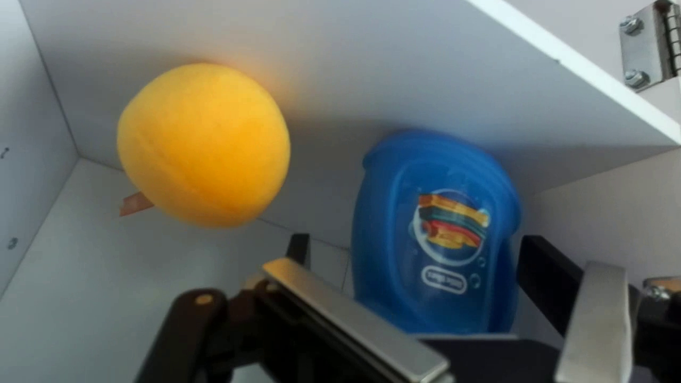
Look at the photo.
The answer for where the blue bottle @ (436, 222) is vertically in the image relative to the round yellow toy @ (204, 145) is down.
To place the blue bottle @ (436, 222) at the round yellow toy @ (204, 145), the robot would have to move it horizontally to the left in the image.
